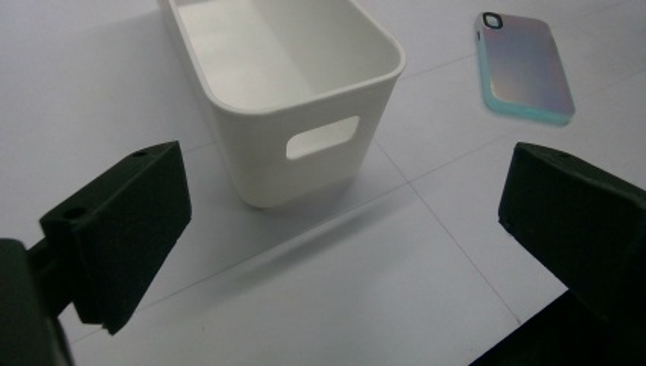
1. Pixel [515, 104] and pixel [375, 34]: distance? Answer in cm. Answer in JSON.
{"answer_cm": 17.1}
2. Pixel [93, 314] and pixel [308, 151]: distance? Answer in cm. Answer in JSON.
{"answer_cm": 12.6}
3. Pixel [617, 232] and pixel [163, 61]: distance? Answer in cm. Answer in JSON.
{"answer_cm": 31.6}
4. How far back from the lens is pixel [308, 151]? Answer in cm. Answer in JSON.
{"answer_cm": 17.5}
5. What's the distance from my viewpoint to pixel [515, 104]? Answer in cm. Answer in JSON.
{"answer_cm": 27.8}
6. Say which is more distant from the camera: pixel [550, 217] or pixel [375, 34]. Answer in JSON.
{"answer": "pixel [375, 34]"}
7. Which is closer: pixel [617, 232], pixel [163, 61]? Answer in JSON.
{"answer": "pixel [617, 232]"}
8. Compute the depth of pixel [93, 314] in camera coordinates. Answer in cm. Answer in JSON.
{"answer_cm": 6.1}
